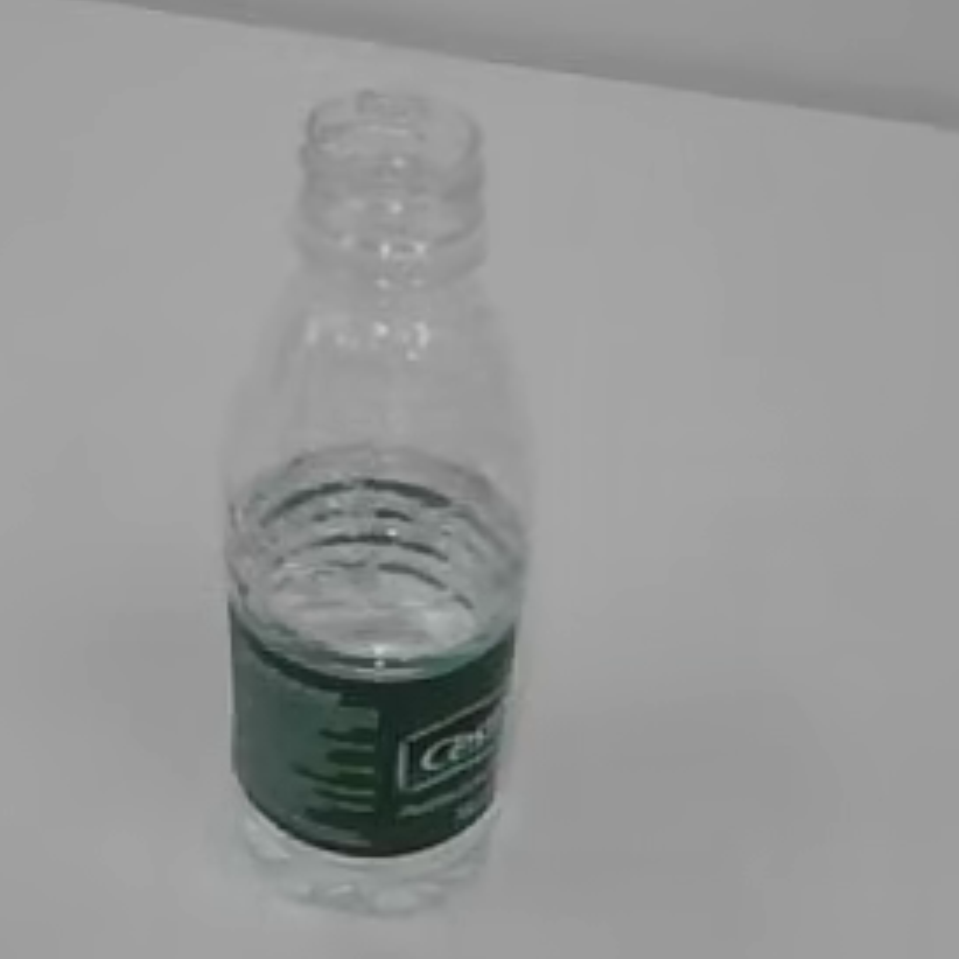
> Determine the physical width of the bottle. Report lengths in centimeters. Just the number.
5.4
